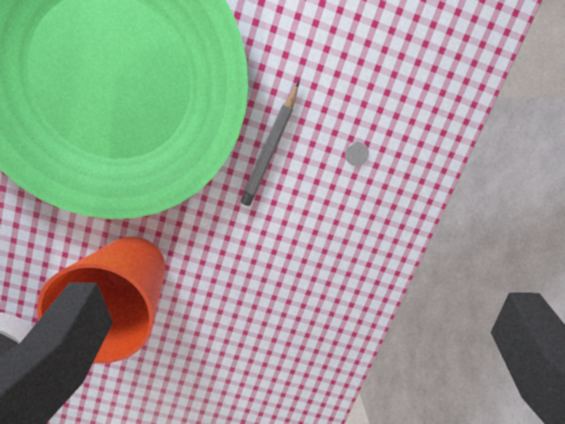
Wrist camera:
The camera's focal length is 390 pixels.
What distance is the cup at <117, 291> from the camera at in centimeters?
36.9 cm
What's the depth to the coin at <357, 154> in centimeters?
35.1 cm
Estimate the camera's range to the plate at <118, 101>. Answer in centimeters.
32.7 cm
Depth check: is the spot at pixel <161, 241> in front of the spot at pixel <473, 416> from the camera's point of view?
yes
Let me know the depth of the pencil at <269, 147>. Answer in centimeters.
33.8 cm
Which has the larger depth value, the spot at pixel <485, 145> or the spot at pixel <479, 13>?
the spot at pixel <485, 145>
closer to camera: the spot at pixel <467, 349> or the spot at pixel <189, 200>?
the spot at pixel <189, 200>
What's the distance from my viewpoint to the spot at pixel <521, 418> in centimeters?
60.9 cm
